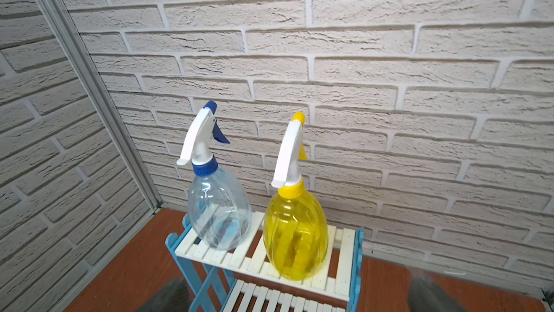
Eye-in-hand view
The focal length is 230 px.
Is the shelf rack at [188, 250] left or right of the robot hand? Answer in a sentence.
Relative to the gripper, the shelf rack at [188, 250] is on the left.

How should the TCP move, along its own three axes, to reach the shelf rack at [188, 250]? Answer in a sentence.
In the end effector's own frame, reaching the shelf rack at [188, 250] takes a move of 18.4 cm left, 20.7 cm down and 21.3 cm forward.

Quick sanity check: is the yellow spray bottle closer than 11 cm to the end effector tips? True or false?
false

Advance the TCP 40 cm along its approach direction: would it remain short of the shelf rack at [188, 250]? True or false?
false

